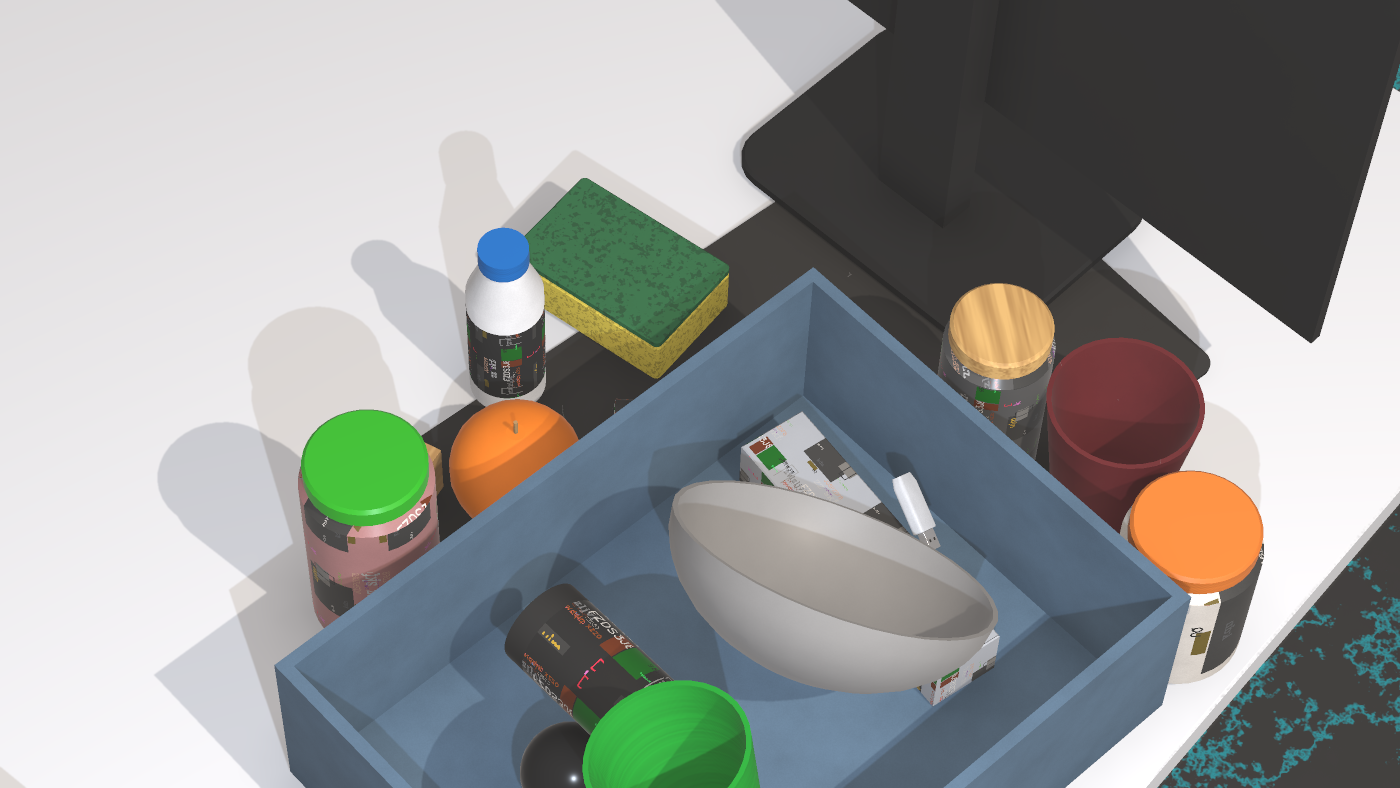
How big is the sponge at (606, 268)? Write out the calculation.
True size ≈ 12.1 cm
Edges: (537, 224), (703, 329)
Size in pixels = √((703 - 537)² + (329 - 224)²) = 196 px
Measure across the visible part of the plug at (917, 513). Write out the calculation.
True size ≈ 4.5 cm
Edges: (901, 475), (932, 547)
Size in pixels = √((932 - 901)² + (547 - 475)²) = 78 px
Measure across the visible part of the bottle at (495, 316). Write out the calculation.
True size ≈ 4.6 cm
Edges: (466, 318), (544, 315)
Size in pixels = √((544 - 466)² + (318 - 315)²) = 78 px
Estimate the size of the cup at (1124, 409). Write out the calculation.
True size ≈ 9.9 cm
Edges: (1061, 482), (1173, 354)
Size in pixels = √((1173 - 1061)² + (482 - 354)²) = 170 px
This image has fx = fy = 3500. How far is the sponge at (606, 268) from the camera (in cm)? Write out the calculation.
Distance from the camera = focal length × true size / size in pixels = 3500 × 12.1 / 196 = 216.1 cm
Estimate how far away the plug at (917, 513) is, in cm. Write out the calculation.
Distance from the camera = focal length × true size / size in pixels = 3500 × 4.5 / 78 = 201.9 cm
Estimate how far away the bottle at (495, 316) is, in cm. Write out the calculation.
Distance from the camera = focal length × true size / size in pixels = 3500 × 4.6 / 78 = 206.4 cm
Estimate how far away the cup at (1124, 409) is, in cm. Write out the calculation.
Distance from the camera = focal length × true size / size in pixels = 3500 × 9.9 / 170 = 203.8 cm
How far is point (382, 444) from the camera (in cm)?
192.4
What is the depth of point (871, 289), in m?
2.18
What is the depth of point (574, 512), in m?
2.00
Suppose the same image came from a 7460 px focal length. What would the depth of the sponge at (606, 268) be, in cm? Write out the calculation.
Distance from the camera = focal length × true size / size in pixels = 7460 × 12.1 / 196 = 460.5 cm
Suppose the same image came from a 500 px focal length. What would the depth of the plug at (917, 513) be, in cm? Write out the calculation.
Distance from the camera = focal length × true size / size in pixels = 500 × 4.5 / 78 = 28.8 cm
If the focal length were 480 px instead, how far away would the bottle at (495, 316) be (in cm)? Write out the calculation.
Distance from the camera = focal length × true size / size in pixels = 480 × 4.6 / 78 = 28.3 cm
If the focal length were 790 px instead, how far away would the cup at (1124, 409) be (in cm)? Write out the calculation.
Distance from the camera = focal length × true size / size in pixels = 790 × 9.9 / 170 = 46.0 cm
